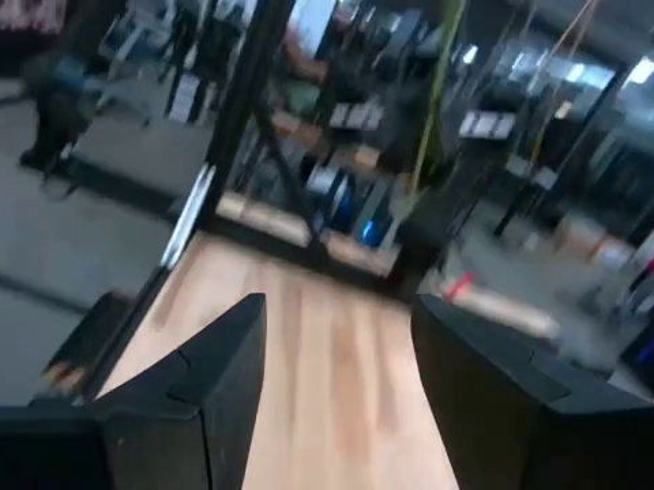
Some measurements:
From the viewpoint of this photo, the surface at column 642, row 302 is 372.0 centimeters away.
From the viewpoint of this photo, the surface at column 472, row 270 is 365.8 centimeters away.
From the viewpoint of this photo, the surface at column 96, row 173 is 68.9 centimeters away.
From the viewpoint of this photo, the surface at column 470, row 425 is 7.9 centimeters away.
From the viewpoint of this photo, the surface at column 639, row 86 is 493.7 centimeters away.
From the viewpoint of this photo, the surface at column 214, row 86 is 169.6 centimeters away.
